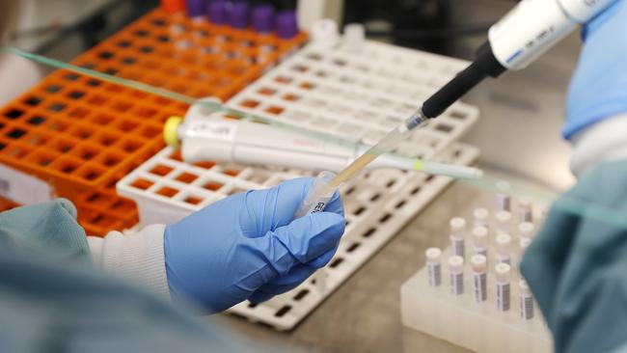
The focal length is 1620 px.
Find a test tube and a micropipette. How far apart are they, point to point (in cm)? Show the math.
Test tube: at (479, 277), depth ≈ 115.9 cm
Micropipette: at (280, 148), depth ≈ 123.3 cm
Gap in the image plane ≈ 17.2 cm
Depth gap = 123.3 − 115.9 = 7.4 cm
Distance = √(gap in the image plane² + depth gap²) = √(17.2² + 7.4²) = 18.7 cm
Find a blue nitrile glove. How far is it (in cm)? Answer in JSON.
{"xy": [251, 246], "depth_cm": 109.5}
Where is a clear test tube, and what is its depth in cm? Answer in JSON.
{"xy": [503, 286], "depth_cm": 114.8}
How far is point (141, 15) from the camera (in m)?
1.605
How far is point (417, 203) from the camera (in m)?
1.318
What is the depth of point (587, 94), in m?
1.000
